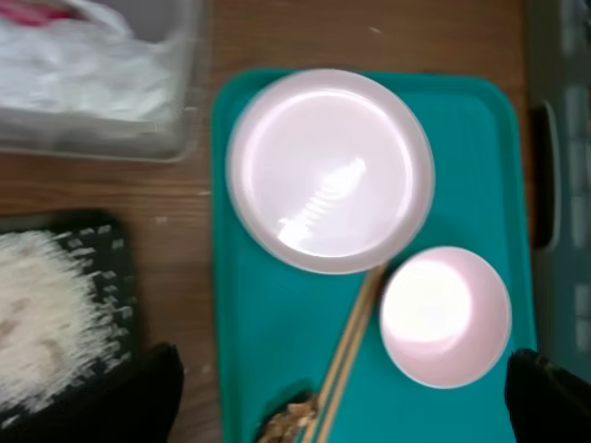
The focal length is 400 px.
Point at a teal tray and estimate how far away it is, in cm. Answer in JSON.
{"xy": [283, 305], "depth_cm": 35.9}
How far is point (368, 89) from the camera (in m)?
0.378
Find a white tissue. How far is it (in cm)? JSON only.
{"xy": [72, 67], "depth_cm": 30.8}
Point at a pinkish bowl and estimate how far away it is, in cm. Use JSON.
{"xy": [445, 307], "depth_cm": 39.0}
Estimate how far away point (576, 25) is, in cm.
38.4
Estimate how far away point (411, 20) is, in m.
0.417
